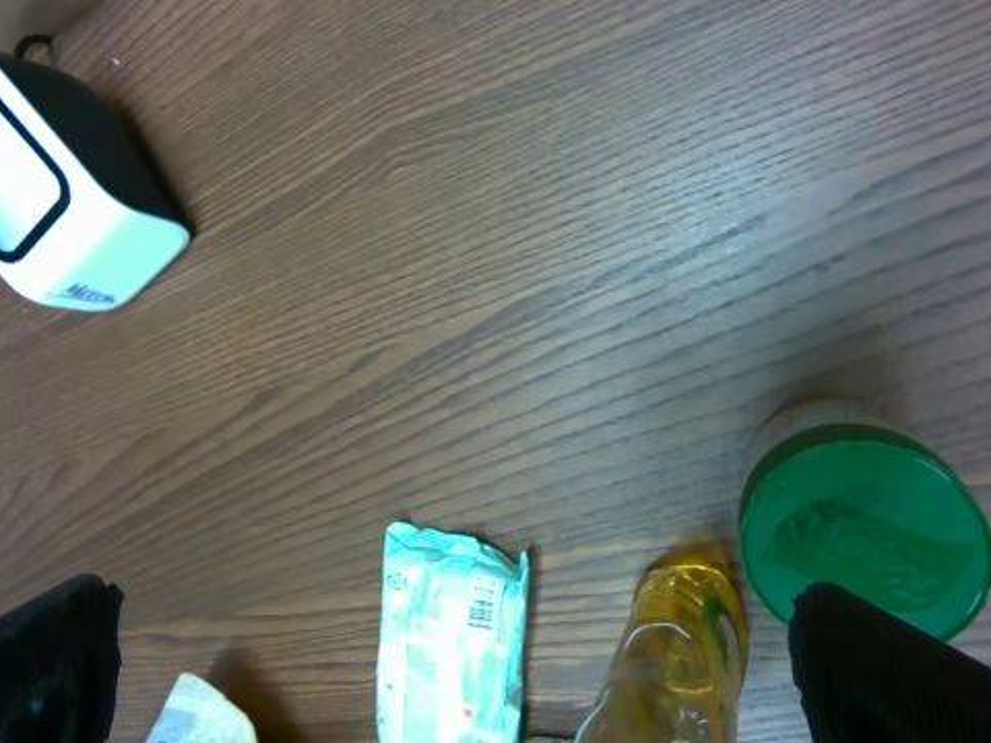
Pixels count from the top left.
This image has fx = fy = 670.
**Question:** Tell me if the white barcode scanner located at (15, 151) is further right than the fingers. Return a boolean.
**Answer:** false

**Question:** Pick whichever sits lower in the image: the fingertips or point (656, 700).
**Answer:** point (656, 700)

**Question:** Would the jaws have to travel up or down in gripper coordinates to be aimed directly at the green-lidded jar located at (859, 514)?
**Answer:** down

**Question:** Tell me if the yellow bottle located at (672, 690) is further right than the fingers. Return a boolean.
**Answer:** true

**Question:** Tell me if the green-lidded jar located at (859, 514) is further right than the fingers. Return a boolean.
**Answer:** true

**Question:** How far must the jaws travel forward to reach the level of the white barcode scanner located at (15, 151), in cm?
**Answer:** 26.9 cm

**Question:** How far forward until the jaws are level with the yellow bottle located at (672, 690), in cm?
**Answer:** 8.0 cm

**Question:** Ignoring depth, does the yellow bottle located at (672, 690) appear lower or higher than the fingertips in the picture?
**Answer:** lower

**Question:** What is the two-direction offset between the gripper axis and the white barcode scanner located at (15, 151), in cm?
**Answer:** left: 22.7 cm / up: 3.3 cm

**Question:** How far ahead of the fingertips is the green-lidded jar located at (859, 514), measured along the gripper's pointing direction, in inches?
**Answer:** 3.4 in

